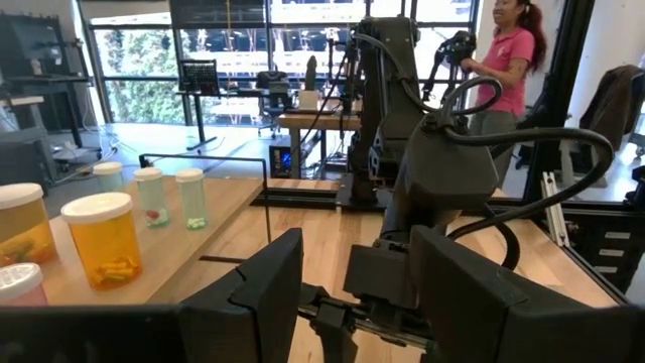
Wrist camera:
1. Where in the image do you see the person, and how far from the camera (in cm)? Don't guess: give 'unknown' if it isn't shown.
(509, 61), 185 centimeters
